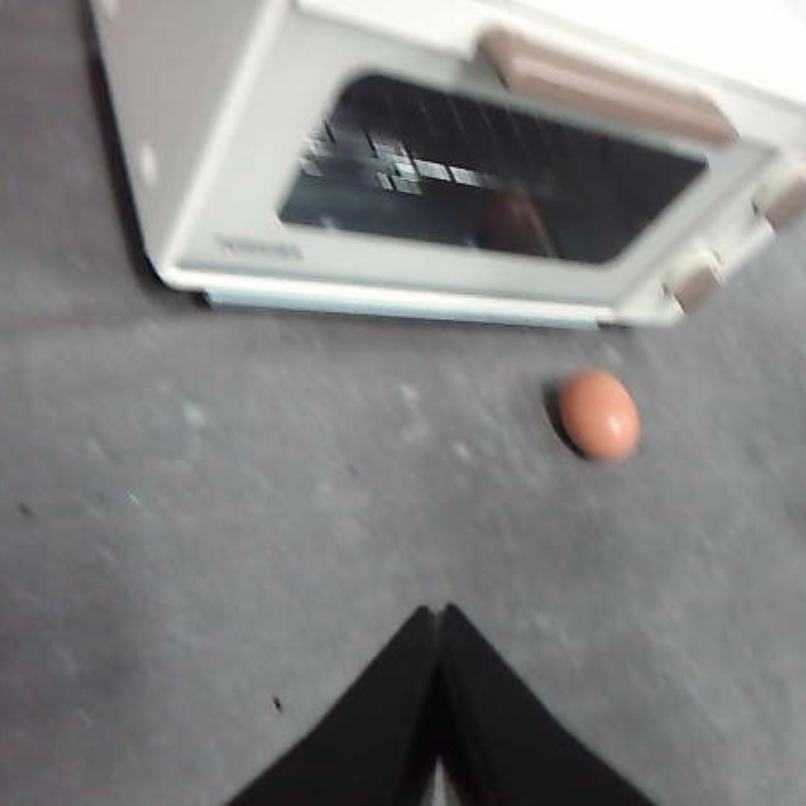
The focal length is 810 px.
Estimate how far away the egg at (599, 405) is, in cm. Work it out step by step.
True size ≈ 5.6 cm
Opposite edges: (599, 370), (599, 458)
Size in pixels = 458 - 370 = 88 px
Distance from the camera = focal length * true size / size in pixels = 810 * 5.6 / 88 = 51.5 cm
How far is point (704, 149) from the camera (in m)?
0.420
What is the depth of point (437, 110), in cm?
33.8
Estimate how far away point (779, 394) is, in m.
0.671
